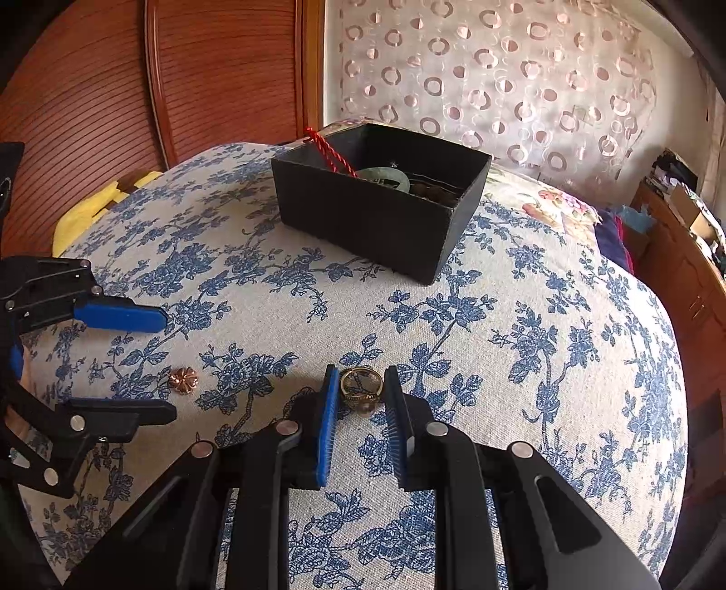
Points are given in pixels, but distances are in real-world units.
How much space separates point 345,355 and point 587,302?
0.630ft

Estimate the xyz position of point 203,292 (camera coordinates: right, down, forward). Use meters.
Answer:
(-0.103, -0.009, 0.163)

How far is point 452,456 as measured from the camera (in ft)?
0.215

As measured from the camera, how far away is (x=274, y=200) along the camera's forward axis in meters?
0.235

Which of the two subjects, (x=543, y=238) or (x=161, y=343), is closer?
(x=161, y=343)

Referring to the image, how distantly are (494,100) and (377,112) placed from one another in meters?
0.889

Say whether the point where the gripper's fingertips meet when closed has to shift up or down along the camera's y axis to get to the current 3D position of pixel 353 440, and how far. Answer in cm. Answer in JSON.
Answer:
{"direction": "down", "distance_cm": 2.2}

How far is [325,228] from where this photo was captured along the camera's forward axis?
0.606ft

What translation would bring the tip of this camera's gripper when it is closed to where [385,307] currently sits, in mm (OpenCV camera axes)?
(12, -35, 30)

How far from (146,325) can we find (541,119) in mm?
2091

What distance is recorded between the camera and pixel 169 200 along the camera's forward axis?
0.250 metres

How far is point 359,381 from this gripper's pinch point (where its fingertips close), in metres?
0.003

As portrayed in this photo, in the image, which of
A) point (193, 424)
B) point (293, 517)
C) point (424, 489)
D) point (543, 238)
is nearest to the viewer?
point (424, 489)

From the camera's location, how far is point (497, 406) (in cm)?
12.1

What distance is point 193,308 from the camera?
15.4 centimetres

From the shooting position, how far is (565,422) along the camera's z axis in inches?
4.42

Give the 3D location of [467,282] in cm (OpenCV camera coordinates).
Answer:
(6.9, -1.5, 17.5)

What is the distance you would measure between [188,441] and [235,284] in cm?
10.2

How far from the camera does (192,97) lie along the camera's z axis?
601 millimetres

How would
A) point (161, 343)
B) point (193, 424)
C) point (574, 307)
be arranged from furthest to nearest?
point (574, 307) > point (161, 343) > point (193, 424)

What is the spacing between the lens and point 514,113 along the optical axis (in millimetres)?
1298

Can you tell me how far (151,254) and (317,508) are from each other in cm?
22.9

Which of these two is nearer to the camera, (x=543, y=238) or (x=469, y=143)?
(x=543, y=238)

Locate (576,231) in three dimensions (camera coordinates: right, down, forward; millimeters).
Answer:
(788, -273, 777)

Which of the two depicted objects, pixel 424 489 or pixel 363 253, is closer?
pixel 424 489

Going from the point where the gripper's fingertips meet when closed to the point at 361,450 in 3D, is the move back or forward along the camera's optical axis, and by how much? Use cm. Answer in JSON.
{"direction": "back", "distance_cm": 2.1}

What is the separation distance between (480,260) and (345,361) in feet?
0.407
